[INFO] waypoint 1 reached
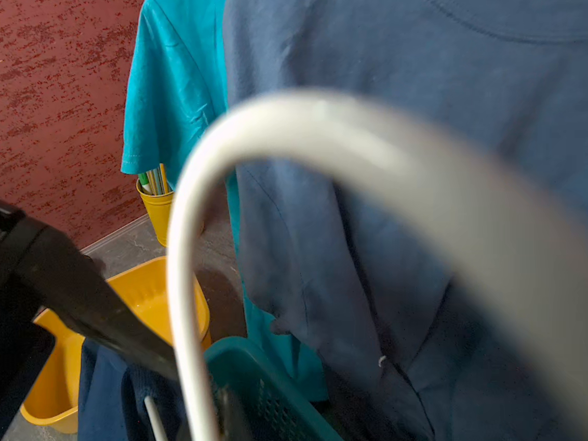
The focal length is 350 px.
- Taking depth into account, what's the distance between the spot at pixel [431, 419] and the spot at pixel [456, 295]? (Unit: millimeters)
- 115 mm
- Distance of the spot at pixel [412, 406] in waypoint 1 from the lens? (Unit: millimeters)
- 360 mm
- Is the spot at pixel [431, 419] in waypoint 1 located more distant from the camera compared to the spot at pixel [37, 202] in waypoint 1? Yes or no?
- No
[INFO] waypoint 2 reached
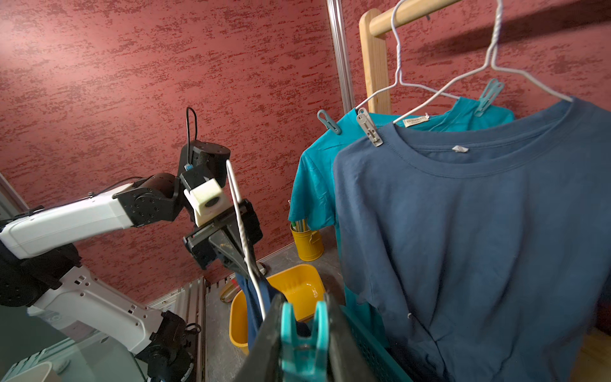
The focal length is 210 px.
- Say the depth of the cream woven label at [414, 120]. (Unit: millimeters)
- 391 mm
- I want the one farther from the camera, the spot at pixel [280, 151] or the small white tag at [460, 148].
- The spot at pixel [280, 151]
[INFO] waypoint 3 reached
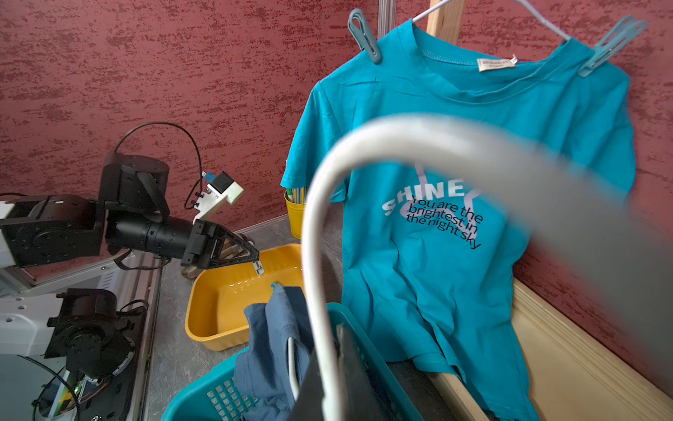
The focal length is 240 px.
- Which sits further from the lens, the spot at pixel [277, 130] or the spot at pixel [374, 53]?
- The spot at pixel [277, 130]
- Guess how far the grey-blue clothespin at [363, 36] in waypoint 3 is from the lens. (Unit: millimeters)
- 273 mm
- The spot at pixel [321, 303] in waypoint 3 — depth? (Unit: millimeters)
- 70 mm
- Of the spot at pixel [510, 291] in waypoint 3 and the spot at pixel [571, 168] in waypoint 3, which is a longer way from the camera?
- The spot at pixel [510, 291] in waypoint 3
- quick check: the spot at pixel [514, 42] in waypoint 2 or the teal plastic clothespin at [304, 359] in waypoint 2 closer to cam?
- The teal plastic clothespin at [304, 359] in waypoint 2
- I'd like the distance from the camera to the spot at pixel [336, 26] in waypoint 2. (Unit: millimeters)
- 719 mm
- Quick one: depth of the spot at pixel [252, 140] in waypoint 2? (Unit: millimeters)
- 735 mm
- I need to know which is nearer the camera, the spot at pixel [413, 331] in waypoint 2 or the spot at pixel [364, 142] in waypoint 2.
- The spot at pixel [364, 142] in waypoint 2
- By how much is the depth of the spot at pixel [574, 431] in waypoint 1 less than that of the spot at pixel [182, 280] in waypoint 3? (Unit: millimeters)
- 223 mm
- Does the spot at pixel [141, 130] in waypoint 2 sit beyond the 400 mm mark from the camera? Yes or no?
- Yes
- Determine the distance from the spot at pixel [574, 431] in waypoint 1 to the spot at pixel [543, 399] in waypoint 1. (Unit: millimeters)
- 29 mm
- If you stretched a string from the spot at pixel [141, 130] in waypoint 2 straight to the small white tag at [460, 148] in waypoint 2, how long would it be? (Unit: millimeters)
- 749 mm
